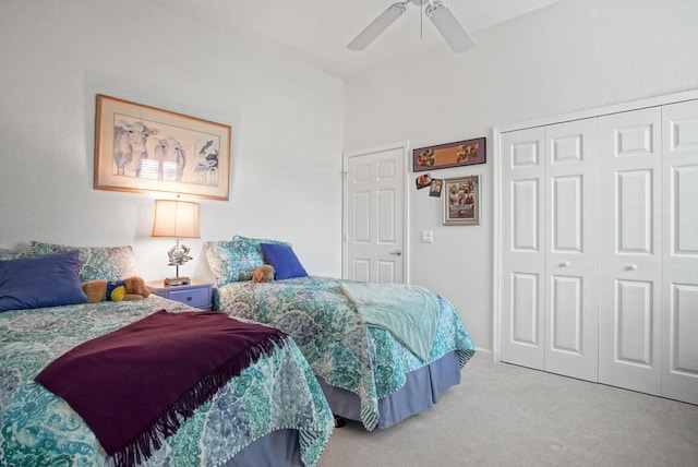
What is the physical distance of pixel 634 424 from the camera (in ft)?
7.22

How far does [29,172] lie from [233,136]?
1.63 metres

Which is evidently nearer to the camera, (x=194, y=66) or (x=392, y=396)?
(x=392, y=396)

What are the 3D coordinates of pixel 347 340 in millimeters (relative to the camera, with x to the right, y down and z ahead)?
(-9, 591, 2105)

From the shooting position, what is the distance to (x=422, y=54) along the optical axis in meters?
3.94

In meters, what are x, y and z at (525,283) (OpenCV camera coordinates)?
(1.50, 0.42, 3.25)

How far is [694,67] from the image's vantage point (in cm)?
256

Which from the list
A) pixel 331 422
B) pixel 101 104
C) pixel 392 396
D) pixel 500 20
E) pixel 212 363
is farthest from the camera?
pixel 500 20

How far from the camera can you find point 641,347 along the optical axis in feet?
8.86

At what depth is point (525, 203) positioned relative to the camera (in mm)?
3260

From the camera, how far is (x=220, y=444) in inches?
51.1

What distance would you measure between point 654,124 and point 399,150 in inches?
85.5

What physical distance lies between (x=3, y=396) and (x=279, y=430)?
2.93ft

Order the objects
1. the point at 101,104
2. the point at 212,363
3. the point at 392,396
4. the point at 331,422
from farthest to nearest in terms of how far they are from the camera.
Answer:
1. the point at 101,104
2. the point at 392,396
3. the point at 331,422
4. the point at 212,363

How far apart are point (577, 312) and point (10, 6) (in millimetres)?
4528

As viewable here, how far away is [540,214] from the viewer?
3.17 meters

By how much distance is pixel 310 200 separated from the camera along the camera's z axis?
439 cm

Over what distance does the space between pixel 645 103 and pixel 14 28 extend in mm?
4308

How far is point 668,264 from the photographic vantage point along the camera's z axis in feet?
8.55

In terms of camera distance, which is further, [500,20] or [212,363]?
[500,20]

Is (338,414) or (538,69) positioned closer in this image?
(338,414)

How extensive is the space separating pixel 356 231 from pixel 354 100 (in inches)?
62.4

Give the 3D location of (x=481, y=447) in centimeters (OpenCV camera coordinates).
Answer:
(67, 109, 194)
